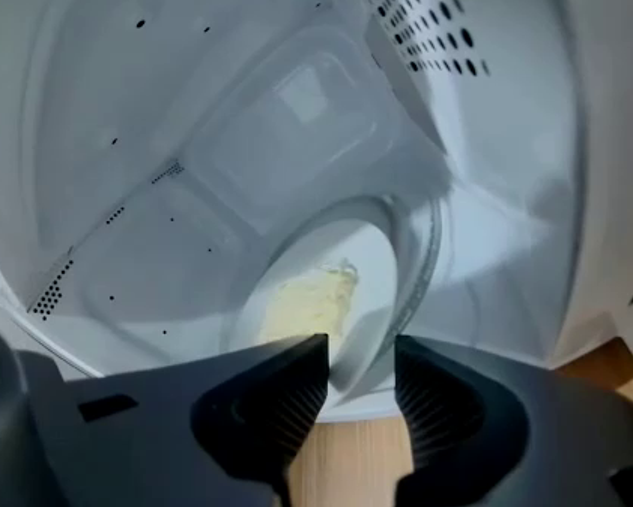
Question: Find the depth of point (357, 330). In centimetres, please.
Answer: 12.2

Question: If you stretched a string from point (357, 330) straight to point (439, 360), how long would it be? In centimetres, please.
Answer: 5.8

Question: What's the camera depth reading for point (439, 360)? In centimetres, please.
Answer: 6.7

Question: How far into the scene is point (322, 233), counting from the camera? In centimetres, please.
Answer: 19.3

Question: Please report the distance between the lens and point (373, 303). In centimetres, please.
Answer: 12.2

